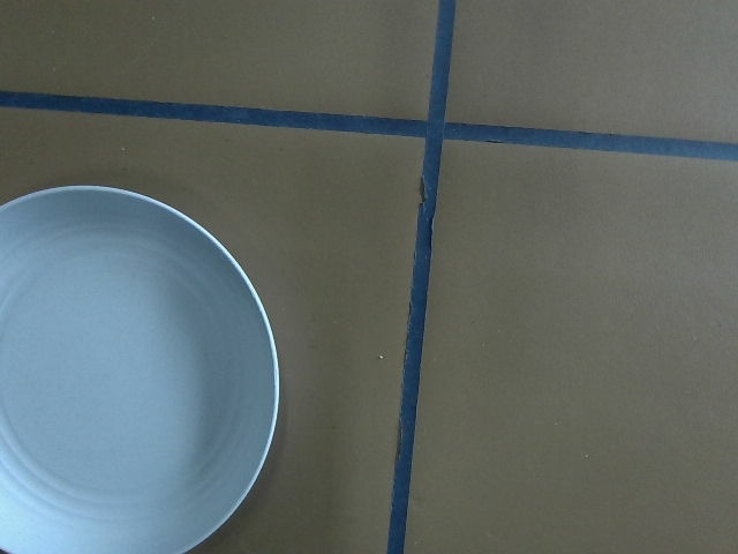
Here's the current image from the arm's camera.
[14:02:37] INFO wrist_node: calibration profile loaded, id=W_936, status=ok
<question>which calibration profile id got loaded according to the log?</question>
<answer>the log says the profile id is W_936.</answer>
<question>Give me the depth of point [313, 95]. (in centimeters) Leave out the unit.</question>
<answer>32.7</answer>
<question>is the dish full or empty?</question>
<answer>it looks empty</answer>
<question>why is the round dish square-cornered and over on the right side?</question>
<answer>it's round and on the left</answer>
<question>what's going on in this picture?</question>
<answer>a pale round dish sits on a brown surface marked with crossing blue lines, seen from above.</answer>
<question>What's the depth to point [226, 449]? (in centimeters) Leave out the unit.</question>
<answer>32.9</answer>
